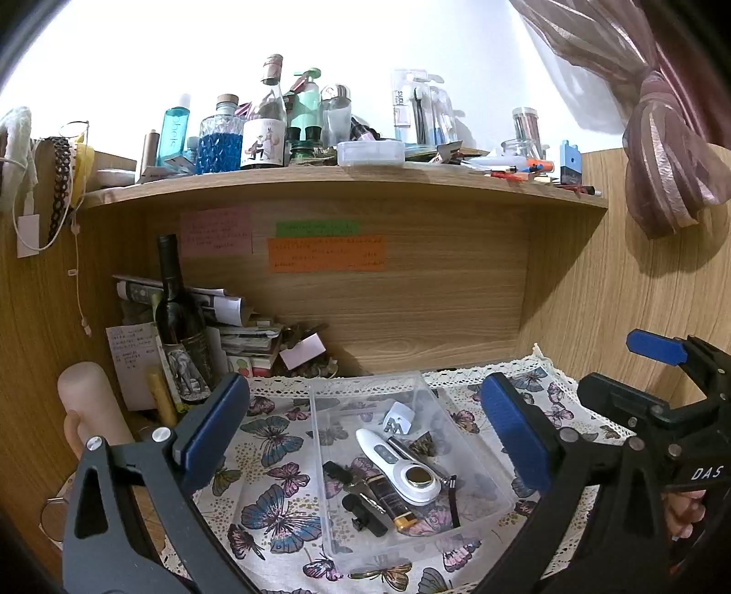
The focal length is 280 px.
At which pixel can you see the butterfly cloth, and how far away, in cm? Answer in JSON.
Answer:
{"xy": [274, 507], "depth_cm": 22.9}

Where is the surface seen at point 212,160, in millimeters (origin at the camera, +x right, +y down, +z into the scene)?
(-173, -152, 258)

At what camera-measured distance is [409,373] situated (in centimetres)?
39.6

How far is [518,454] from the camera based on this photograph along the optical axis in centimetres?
7.2

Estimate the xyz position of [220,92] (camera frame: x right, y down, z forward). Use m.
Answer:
(-0.290, -0.404, 0.396)

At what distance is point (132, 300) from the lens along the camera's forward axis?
0.323 meters

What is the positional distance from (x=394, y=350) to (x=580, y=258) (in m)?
0.397

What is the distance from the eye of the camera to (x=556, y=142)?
0.426 meters

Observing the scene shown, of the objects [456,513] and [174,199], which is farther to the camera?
[174,199]

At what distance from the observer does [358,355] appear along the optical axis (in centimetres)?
54.0

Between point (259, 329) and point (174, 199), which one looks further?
point (259, 329)

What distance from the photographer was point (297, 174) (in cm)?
24.8

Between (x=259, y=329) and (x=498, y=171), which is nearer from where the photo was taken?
(x=498, y=171)

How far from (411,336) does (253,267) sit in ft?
1.071

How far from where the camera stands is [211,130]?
9.85 inches

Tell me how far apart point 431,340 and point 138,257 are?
0.602 meters

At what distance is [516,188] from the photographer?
27.6cm

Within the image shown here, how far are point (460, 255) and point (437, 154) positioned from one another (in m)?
0.293
